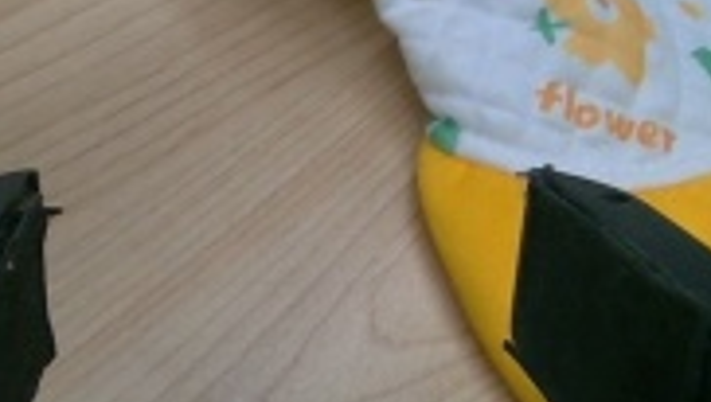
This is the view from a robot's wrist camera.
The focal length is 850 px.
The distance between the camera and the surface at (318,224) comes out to 6.6 inches.
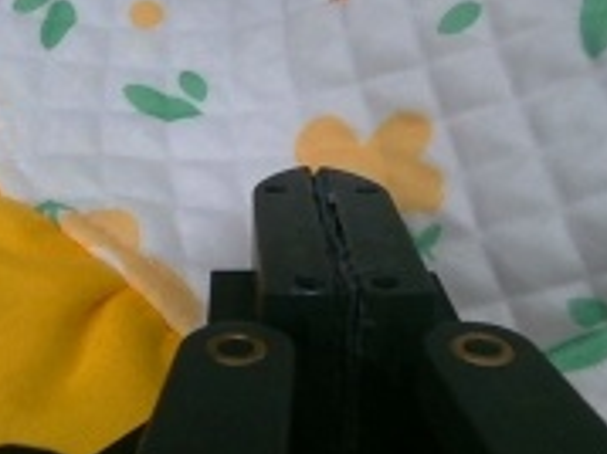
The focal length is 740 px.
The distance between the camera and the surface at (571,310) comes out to 4.2 inches.
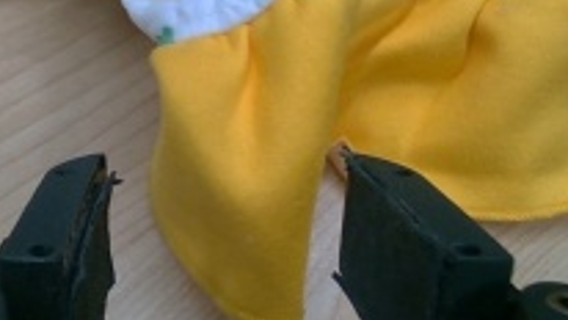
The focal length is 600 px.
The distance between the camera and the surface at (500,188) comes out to 7.2 inches.
